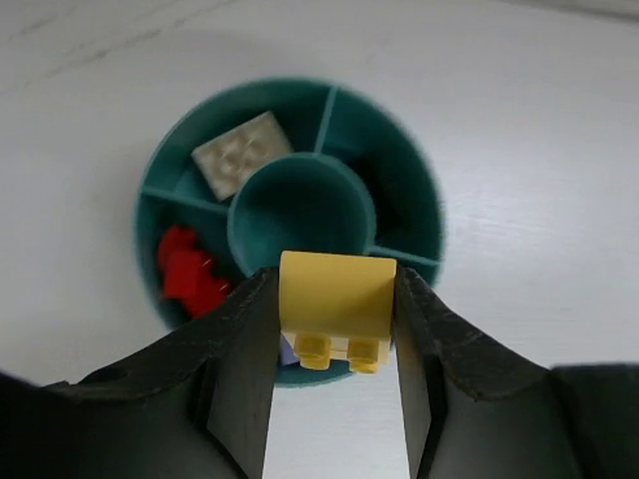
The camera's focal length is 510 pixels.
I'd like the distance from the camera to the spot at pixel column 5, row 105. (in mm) Roughly 320 mm from the viewpoint.
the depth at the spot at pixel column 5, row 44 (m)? Looks like 0.32 m.
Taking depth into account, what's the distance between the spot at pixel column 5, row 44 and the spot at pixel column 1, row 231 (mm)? I get 116 mm.
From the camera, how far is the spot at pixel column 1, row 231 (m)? It's roughly 0.32 m from the lens.
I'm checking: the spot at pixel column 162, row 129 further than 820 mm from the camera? No.
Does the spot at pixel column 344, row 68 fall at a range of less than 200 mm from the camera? No.
